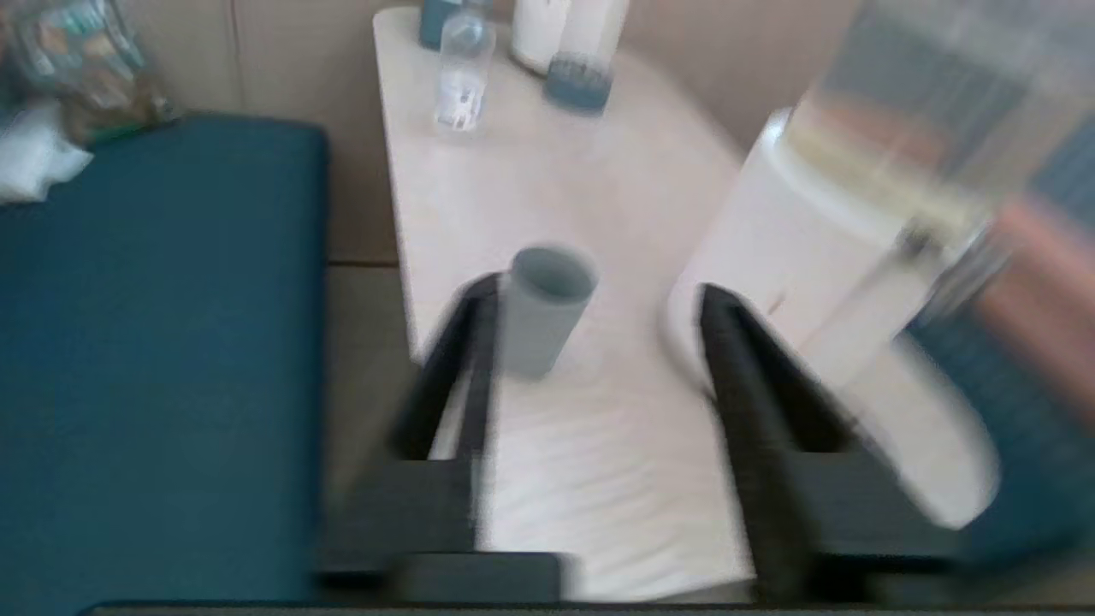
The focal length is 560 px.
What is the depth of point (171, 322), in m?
0.777
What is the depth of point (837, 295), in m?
0.481
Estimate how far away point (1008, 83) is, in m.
0.367
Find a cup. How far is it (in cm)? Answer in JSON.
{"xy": [544, 309], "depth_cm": 46.7}
